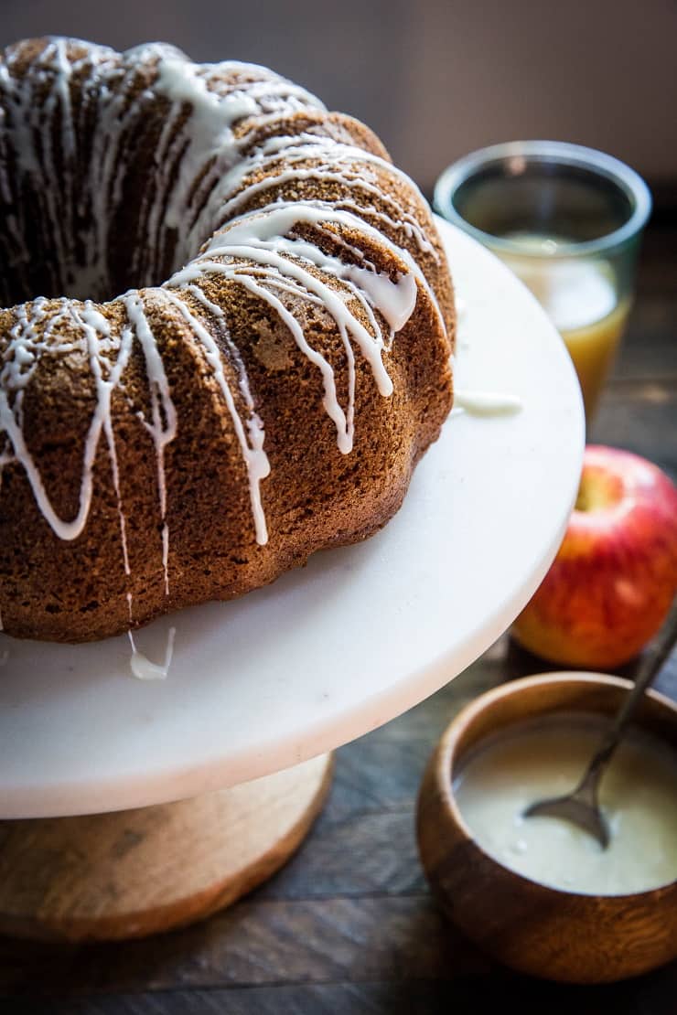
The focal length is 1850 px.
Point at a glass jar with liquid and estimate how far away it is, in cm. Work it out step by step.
Pixel: (558, 237)
Endpoints: (501, 145), (619, 338)
Size in the image = √((619 - 501)² + (338 - 145)²) = 226 px
Physical size ≈ 8.8 cm
Distance = focal length × physical size / size in the image = 1850 × 8.8 / 226 = 72.0 cm
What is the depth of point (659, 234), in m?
0.853
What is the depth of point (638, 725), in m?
0.585
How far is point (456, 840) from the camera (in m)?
0.541
